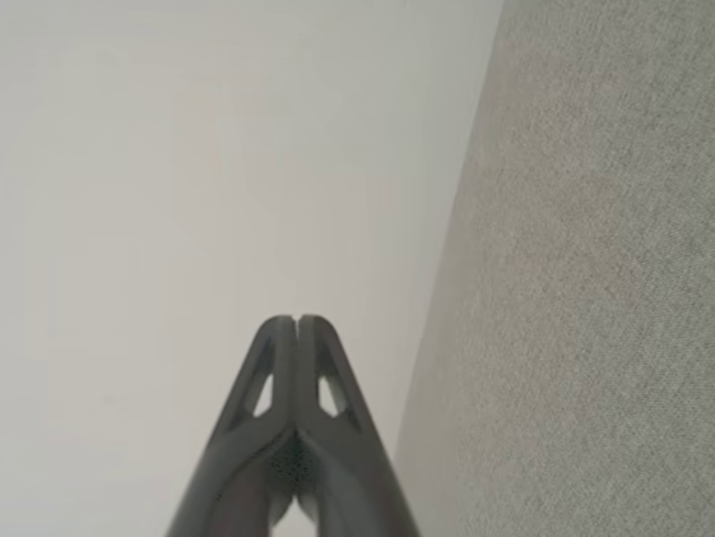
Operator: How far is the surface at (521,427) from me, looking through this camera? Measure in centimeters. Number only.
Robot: 30.9
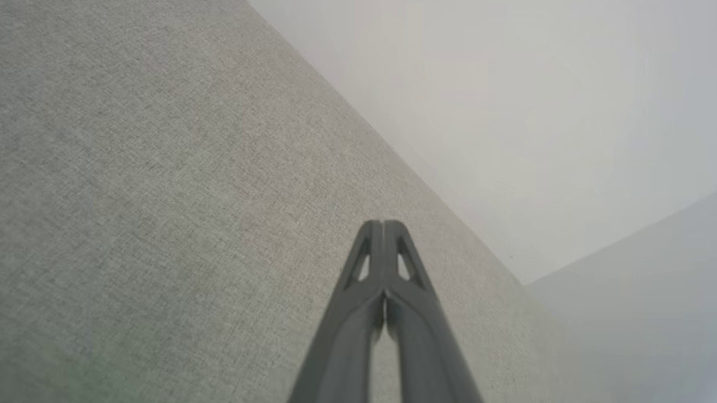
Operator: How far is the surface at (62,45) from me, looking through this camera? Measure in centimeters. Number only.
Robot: 20.7
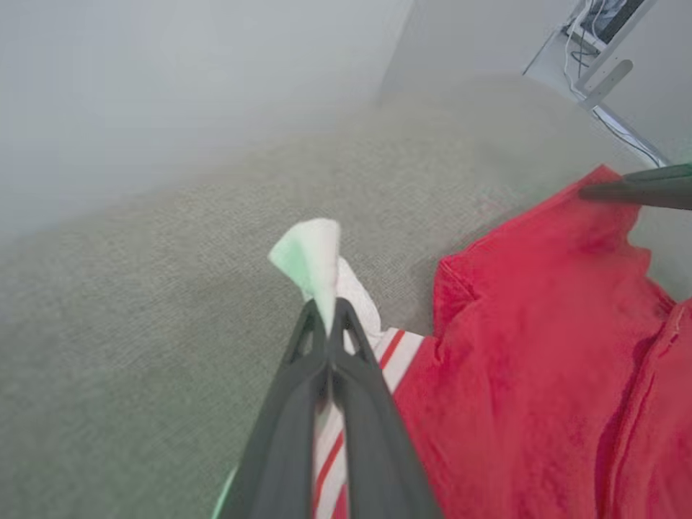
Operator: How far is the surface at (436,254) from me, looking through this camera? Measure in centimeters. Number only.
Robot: 28.2
